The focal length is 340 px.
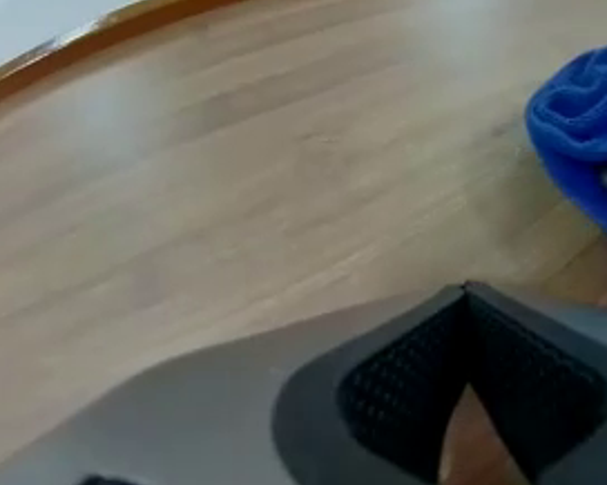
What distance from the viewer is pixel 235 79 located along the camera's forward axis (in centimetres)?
16.7

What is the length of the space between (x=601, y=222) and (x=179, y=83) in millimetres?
210

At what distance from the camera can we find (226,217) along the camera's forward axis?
0.481 ft

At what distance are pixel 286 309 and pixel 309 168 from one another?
56 mm

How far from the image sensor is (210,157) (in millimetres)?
156

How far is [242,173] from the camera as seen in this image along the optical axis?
0.151 metres

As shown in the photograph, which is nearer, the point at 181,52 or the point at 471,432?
the point at 471,432

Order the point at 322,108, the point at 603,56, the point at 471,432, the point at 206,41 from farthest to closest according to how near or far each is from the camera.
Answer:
the point at 206,41
the point at 322,108
the point at 471,432
the point at 603,56

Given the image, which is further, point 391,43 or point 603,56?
point 391,43

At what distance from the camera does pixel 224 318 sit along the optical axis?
13.7 centimetres

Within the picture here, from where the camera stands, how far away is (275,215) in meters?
0.143

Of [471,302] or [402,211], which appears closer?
[471,302]

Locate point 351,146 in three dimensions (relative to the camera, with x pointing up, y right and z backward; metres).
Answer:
(0.040, 0.019, -0.144)

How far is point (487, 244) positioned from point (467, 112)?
6.4 centimetres

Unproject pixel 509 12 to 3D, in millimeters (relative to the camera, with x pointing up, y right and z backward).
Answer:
(139, 118, -148)

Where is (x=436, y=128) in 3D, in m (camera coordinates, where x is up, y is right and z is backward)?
(0.049, 0.057, -0.138)

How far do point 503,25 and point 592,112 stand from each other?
0.351 feet

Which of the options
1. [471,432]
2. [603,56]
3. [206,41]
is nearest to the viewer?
[603,56]

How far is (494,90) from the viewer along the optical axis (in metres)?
0.136

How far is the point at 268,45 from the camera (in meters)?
0.170

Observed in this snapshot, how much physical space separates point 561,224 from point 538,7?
0.156m

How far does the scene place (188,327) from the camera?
5.46 inches

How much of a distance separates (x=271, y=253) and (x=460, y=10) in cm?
17.3
